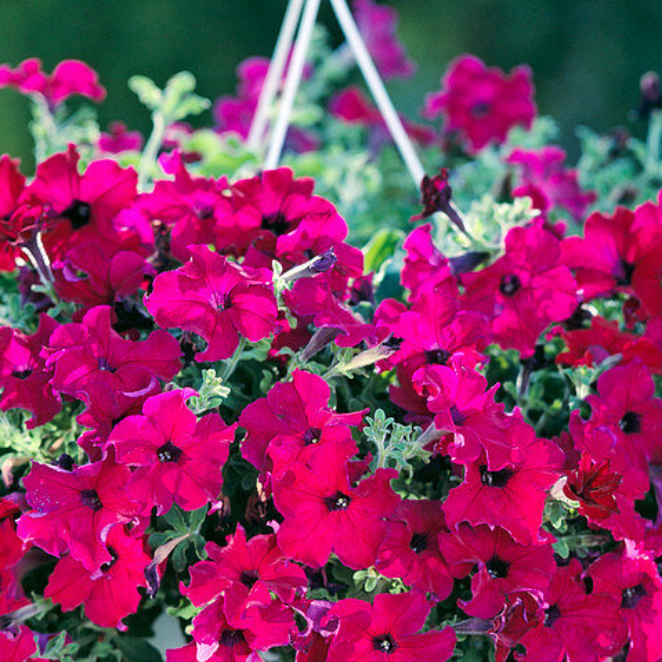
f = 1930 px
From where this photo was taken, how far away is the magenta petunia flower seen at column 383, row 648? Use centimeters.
85.5 cm
